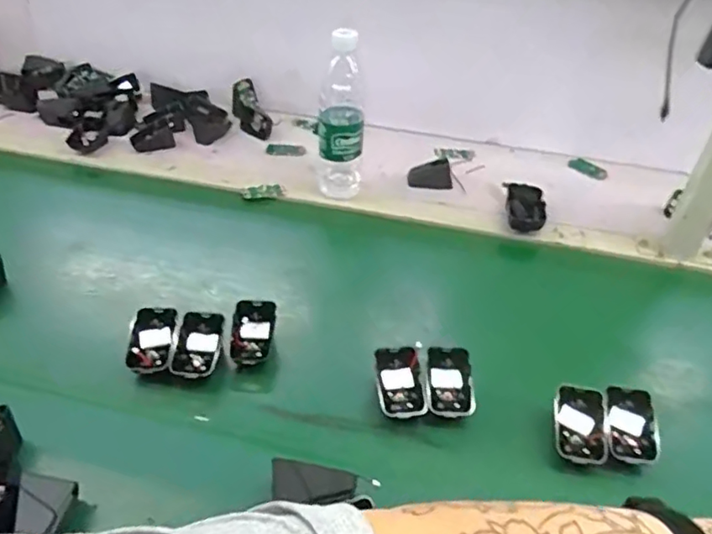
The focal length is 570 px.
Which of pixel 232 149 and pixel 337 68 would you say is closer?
pixel 337 68

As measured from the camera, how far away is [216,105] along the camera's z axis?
1.049 meters

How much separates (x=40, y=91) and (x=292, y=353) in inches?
27.14

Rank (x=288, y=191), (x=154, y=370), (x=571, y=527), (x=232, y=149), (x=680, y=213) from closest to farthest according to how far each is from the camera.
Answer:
1. (x=571, y=527)
2. (x=154, y=370)
3. (x=680, y=213)
4. (x=288, y=191)
5. (x=232, y=149)

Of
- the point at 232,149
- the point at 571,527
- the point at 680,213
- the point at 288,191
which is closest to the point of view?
the point at 571,527

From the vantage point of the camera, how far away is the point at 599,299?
2.530 feet

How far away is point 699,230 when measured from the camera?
2.407 feet

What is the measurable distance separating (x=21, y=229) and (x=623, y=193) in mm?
884

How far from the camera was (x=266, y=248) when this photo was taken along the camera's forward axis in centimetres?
76.9

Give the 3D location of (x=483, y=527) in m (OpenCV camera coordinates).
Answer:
(0.051, 0.104, 0.230)

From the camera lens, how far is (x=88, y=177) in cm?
88.0

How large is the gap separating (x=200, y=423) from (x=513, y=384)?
1.447 ft

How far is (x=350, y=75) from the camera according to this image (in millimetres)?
794

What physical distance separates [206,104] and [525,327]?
67.6 cm

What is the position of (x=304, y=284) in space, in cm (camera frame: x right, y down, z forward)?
(-7.0, 2.3, 78.1)

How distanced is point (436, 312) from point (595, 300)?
21.3 cm

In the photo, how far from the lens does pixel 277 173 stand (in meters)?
0.906

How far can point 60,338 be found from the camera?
2.046 ft

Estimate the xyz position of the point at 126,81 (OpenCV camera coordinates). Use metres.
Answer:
(-0.419, -0.338, 1.049)

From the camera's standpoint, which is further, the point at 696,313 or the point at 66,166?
the point at 66,166

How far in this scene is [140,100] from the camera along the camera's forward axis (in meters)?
1.061

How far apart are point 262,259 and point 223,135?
334mm

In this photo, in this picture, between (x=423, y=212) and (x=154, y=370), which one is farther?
(x=423, y=212)
